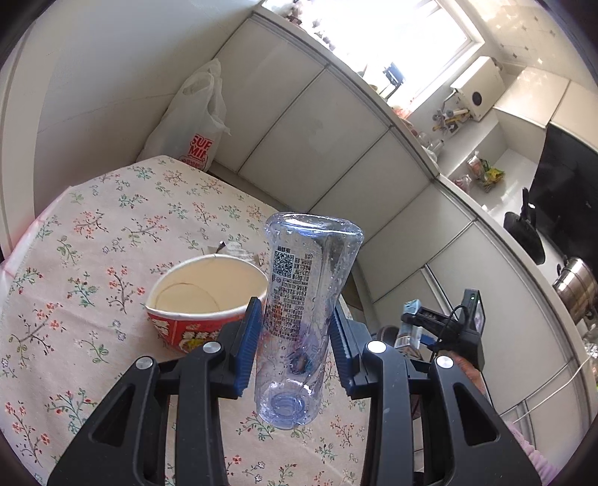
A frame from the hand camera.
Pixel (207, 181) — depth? about 48.2 centimetres
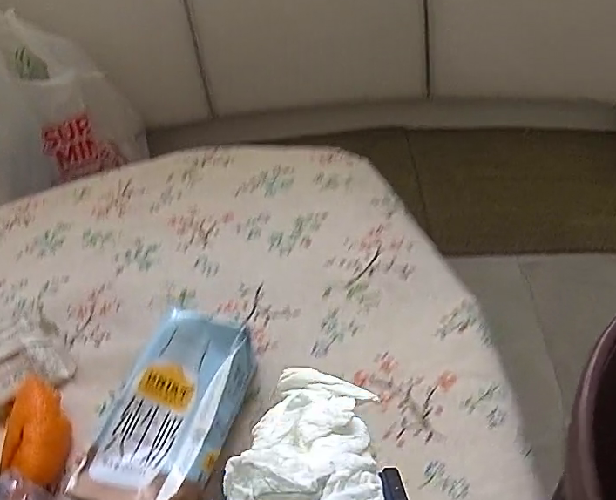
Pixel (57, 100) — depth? about 79.2 centimetres
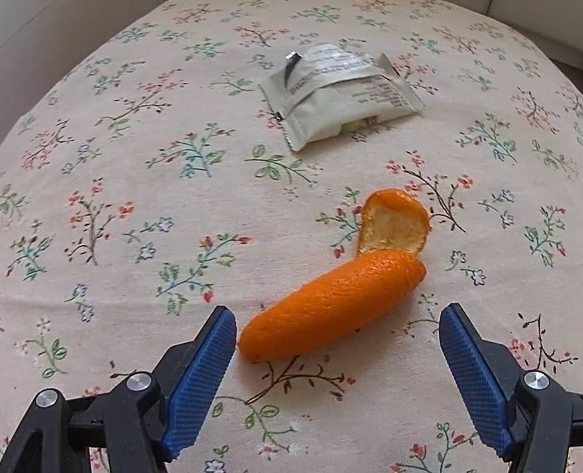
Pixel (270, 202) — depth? about 19.1 centimetres
